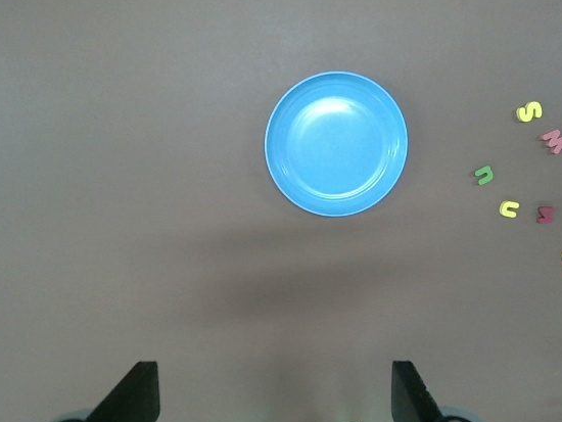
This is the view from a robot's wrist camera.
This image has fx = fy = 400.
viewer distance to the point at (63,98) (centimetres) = 56.7
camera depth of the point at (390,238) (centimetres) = 59.4
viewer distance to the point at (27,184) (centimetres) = 59.3
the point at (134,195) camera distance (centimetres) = 59.2
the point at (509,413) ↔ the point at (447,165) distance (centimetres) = 45.0
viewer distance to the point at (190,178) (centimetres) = 58.4
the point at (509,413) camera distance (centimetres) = 64.9
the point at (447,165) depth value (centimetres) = 56.9
